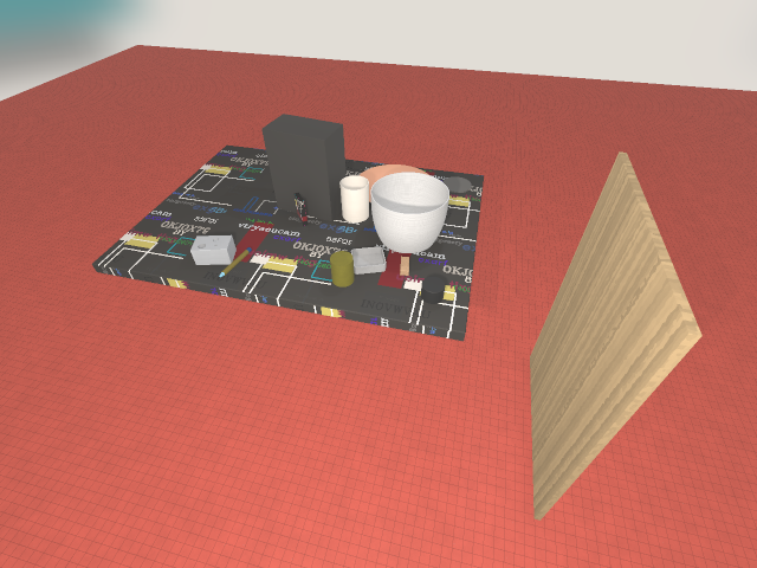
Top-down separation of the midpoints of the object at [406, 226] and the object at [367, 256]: 14.6 centimetres
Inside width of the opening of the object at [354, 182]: 7.0 centimetres
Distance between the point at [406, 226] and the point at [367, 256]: 13.1 centimetres
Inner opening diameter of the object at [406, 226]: 18.2 centimetres
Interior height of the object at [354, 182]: 9.7 centimetres
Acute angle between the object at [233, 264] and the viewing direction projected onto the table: 25°
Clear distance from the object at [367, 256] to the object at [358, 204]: 13.6 centimetres
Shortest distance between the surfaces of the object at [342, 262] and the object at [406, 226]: 11.0 centimetres
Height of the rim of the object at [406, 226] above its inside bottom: 12.7 centimetres
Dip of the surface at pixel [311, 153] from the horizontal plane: 90°
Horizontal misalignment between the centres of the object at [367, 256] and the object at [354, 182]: 20.7 centimetres
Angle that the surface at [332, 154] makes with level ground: 90°
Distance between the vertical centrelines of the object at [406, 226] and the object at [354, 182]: 16.7 centimetres
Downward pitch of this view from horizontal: 44°
